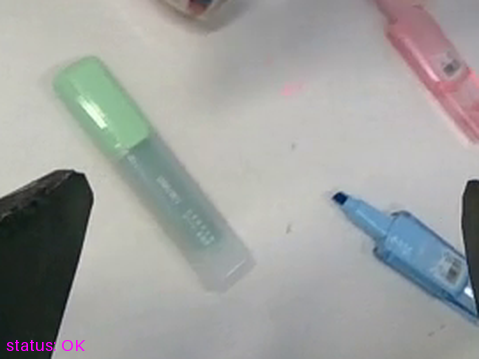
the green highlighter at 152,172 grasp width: 2cm.
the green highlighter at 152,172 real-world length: 12cm.
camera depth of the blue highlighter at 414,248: 33cm.
